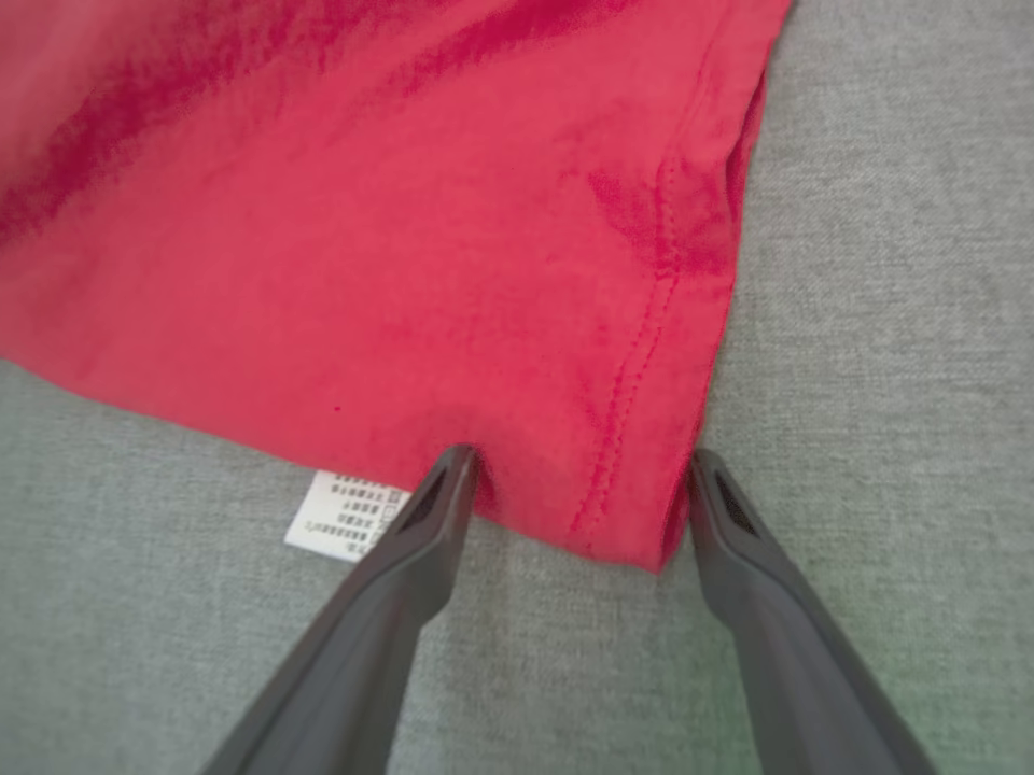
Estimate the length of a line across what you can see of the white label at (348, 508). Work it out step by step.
Actual size ≈ 1.7 cm
Opposite edges: (333, 559), (358, 479)
Apparent size = √((358 − 333)² + (559 − 479)²) = 84 px
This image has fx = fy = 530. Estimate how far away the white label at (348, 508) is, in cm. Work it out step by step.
Depth = focal length × actual size ÷ apparent size = 530 × 1.7 ÷ 84 = 10.7 cm
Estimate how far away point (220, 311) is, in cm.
13.3
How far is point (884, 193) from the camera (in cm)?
10.8
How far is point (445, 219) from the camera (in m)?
0.13
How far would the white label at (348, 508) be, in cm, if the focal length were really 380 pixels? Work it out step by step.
Depth = focal length × actual size ÷ apparent size = 380 × 1.7 ÷ 84 = 7.7 cm
